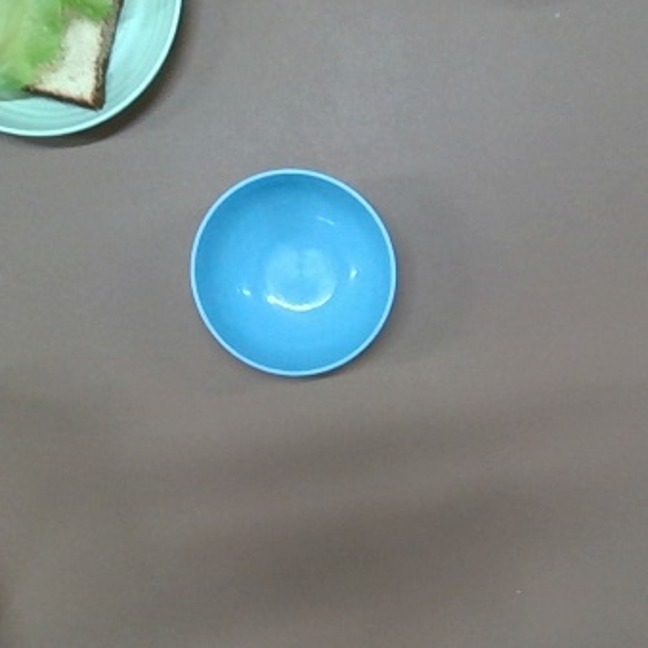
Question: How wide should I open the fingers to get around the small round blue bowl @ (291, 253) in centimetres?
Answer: 13.5 cm

